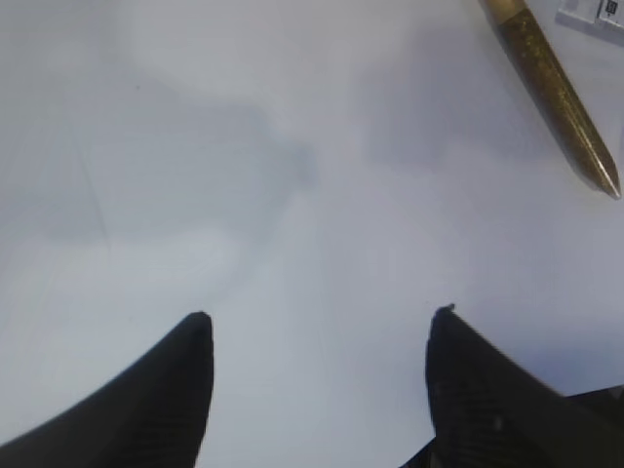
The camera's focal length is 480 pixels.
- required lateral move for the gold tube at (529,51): Right.
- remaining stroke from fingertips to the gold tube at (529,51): 12.9 centimeters.
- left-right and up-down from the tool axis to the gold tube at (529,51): Right 9.4 centimeters and up 6.5 centimeters.
